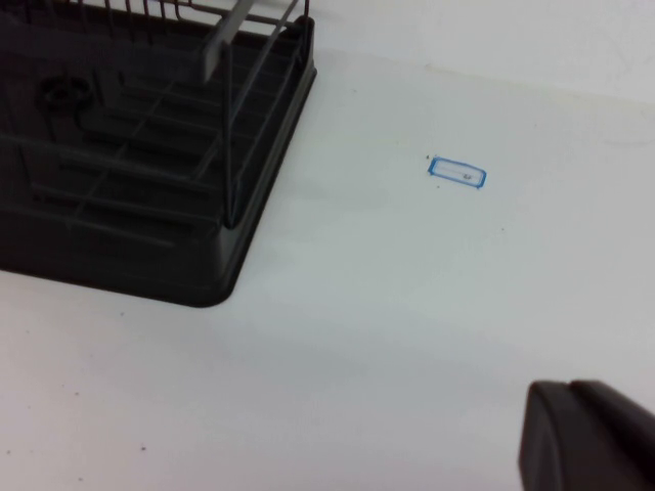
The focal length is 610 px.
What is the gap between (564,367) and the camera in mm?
294

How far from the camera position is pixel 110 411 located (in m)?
0.243

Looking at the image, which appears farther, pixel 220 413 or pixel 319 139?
pixel 319 139

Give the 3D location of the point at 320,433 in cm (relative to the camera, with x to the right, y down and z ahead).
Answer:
(0.1, 7.3, 25.1)

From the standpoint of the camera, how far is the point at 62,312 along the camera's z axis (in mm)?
272

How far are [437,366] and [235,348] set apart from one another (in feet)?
0.302

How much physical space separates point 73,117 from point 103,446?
8.39 inches

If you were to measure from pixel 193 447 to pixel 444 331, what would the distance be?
0.129 m

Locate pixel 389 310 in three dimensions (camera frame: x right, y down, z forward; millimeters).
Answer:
(35, 28, 300)

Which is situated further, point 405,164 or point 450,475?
point 405,164

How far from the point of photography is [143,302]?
28.3 cm

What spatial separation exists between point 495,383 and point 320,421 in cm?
8.5

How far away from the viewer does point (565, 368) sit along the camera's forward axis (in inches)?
11.56

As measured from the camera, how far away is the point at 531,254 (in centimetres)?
34.5

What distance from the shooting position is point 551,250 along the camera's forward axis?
350 millimetres

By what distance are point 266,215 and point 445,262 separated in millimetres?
100

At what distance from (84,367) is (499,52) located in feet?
1.235

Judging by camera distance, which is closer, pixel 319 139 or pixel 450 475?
pixel 450 475

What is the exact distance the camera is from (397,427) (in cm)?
25.8

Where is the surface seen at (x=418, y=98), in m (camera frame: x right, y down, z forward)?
(0.071, -0.109, 0.439)

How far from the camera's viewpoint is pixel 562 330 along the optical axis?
0.310 metres
